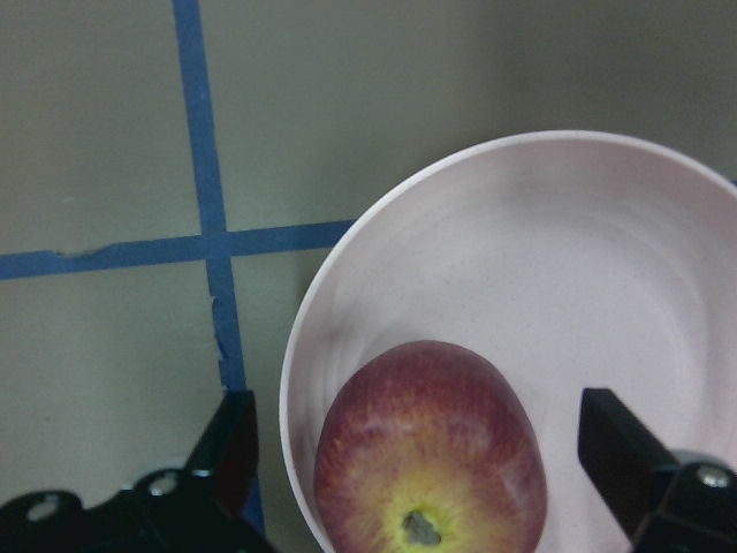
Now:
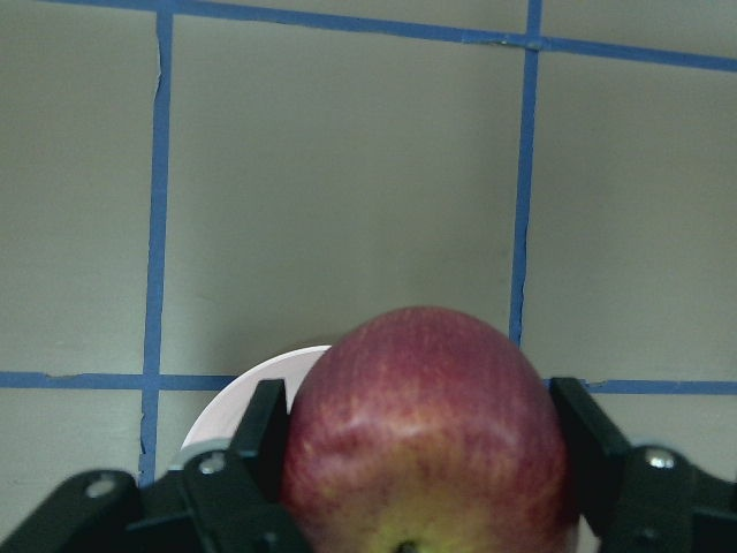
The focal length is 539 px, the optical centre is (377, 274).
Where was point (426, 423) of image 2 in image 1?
moved
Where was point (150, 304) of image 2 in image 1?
[193, 118]
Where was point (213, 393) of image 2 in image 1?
[318, 252]
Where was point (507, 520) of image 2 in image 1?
moved
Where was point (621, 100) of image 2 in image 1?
out of view
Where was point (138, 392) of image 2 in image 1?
[200, 264]
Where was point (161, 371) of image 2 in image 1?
[229, 227]
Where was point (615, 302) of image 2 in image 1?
out of view
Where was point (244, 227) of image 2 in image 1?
out of view
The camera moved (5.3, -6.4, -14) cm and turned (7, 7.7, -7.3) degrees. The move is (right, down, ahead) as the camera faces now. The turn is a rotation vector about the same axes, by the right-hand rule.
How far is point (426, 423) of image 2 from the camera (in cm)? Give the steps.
In image 1: it moved, so can't triangulate
Estimated depth ≈ 11.5 cm
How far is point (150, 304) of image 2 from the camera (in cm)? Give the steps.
In image 1: (193, 118)
Lens distortion: small
Corrected for the turn = (193, 118) rotated by (-7, -7.7, 7.3) degrees = (133, 154)
Parallax in y = 154 - 304 = -150 px
Pixels from centre = 154 - 274 = -120 px
Depth = (focal length · move down - pixels from centre · move ahead) / parallax = (539 · (-6.4) - (-120) · (-14)) / (-150) = (-3449.6 - 1680) / (-150) = -5129.6 / (-150) = 34.2 cm
